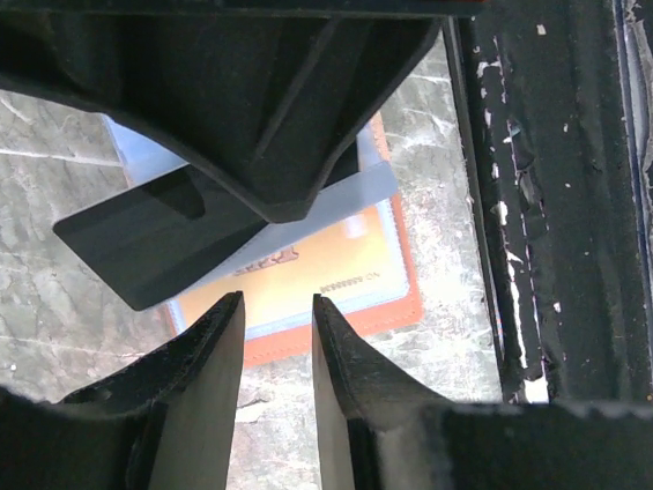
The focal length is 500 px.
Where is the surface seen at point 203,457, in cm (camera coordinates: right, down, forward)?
(-2.2, 3.8, 8.8)

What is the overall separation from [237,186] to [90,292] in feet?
0.371

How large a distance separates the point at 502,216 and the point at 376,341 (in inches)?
3.01

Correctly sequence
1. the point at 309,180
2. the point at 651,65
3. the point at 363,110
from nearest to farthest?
1. the point at 363,110
2. the point at 309,180
3. the point at 651,65

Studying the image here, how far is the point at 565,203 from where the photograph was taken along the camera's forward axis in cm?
22.1

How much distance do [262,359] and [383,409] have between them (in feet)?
0.494

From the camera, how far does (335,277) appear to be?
213 millimetres

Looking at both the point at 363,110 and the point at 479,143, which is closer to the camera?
the point at 363,110

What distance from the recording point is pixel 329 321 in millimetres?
116

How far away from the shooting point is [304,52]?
9.3cm

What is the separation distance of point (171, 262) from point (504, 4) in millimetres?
167

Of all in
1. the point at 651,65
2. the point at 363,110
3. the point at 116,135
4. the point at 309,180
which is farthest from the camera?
the point at 651,65

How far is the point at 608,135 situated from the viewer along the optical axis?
0.719 feet

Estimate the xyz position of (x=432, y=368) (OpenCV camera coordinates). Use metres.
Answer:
(0.047, 0.055, 0.225)

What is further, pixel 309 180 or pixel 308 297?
pixel 308 297

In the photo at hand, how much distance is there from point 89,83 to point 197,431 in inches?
2.31

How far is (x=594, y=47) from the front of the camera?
0.213 meters

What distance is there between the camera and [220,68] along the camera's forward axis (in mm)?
97

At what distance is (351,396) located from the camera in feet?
0.247

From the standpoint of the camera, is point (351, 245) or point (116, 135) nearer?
point (116, 135)

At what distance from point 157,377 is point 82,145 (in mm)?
143

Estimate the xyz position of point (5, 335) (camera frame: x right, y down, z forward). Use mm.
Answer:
(-134, 38, 199)

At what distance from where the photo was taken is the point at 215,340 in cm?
10.3
